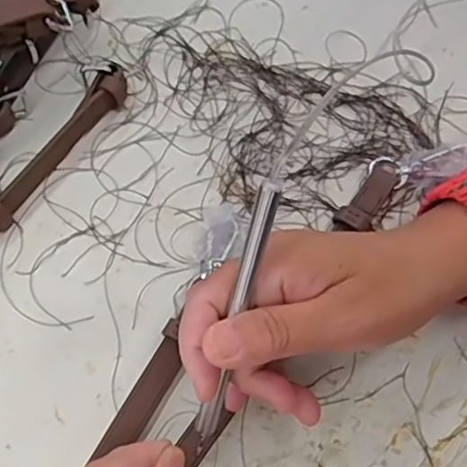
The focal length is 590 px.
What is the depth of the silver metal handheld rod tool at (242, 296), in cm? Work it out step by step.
Edge pixels: (273, 180), (201, 443)
Physical size parallel to the image plane ~ 11.8 cm
Size in the image = sqrt((273 - 201)**2 + (443 - 180)**2) = 273 px
Depth = focal length * physical size / size in the image = 590 * 11.8 / 273 = 25.5 cm
